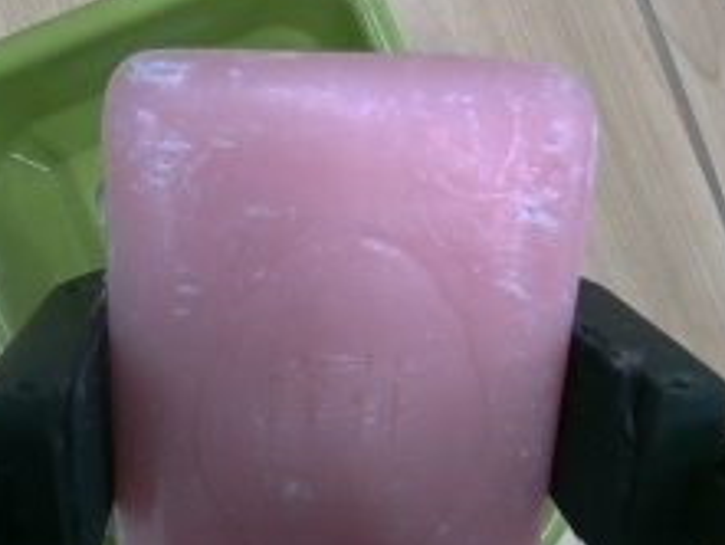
the pink soap bar at (342,349) z distance from camera: 7.4 cm.
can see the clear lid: N.
